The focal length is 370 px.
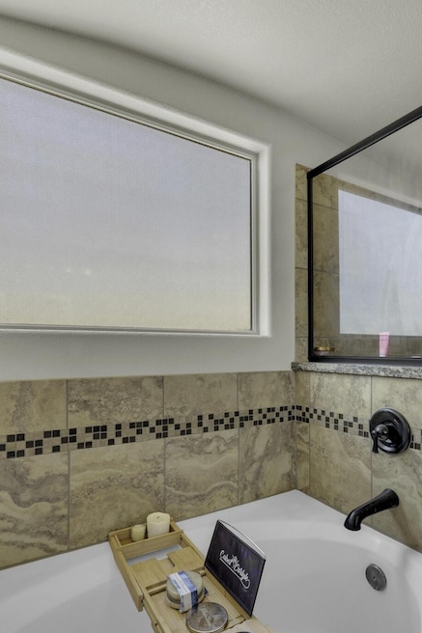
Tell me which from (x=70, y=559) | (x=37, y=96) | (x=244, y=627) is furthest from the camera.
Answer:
(x=37, y=96)

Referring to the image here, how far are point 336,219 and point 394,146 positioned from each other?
0.38m

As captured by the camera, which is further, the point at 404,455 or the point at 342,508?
the point at 342,508

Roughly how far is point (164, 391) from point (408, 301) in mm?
1081

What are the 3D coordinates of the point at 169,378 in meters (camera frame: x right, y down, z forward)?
(-0.16, 0.26, 1.49)

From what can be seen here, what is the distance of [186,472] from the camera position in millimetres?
1487

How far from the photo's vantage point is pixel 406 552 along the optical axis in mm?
1176

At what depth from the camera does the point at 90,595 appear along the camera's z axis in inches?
43.1

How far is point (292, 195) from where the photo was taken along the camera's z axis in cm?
187

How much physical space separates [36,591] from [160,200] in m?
1.45

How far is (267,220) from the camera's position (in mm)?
1816

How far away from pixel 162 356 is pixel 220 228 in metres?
0.68

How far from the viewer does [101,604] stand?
1095mm

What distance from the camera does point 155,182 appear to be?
1.65m

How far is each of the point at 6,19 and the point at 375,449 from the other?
200 centimetres

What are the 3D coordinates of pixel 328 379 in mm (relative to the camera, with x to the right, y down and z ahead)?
(535, 292, 1620)

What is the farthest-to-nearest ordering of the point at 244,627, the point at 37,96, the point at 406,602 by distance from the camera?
the point at 37,96, the point at 406,602, the point at 244,627

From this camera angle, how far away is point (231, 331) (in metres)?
1.74

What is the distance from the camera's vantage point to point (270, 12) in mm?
1332

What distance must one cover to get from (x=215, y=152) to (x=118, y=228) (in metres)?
0.62

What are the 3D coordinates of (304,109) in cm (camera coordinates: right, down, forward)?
(46, -98, 183)

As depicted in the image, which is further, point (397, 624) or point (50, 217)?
point (50, 217)

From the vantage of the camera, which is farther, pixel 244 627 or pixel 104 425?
pixel 104 425
